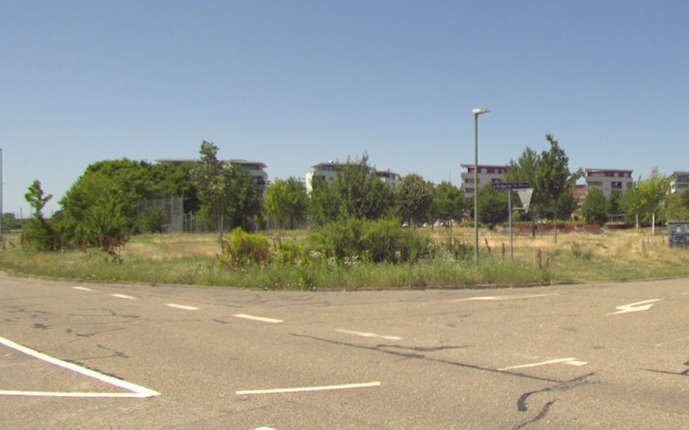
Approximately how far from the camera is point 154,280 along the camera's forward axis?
2169 cm

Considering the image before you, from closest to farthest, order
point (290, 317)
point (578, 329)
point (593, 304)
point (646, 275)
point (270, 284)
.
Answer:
point (578, 329) → point (290, 317) → point (593, 304) → point (270, 284) → point (646, 275)

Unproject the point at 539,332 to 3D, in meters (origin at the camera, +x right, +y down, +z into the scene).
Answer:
(3.11, 1.83, 10.01)

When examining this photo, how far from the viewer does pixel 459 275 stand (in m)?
18.7

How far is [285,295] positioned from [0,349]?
9.41 metres

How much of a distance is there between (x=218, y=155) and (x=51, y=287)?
45.0ft

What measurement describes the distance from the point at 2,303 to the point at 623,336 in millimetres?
14483

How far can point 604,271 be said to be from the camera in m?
23.9

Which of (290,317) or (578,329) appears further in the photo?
(290,317)

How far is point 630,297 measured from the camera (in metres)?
15.4

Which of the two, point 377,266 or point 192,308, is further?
point 377,266

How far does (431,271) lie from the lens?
18862mm

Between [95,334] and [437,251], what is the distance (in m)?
10.7

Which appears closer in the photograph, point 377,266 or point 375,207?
point 377,266

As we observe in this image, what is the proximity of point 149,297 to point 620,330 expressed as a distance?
42.4 feet

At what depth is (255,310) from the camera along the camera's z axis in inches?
593

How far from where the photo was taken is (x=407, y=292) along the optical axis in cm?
1821

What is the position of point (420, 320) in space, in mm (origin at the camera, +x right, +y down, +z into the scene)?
(1462, 1933, 12139)

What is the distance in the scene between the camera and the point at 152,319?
13.6 m

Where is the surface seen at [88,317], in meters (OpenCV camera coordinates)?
(-5.07, 2.01, 13.87)

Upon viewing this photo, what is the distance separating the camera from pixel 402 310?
14.3 m

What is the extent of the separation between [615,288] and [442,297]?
591cm

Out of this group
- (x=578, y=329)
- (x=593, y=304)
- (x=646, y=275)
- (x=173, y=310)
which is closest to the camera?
(x=578, y=329)
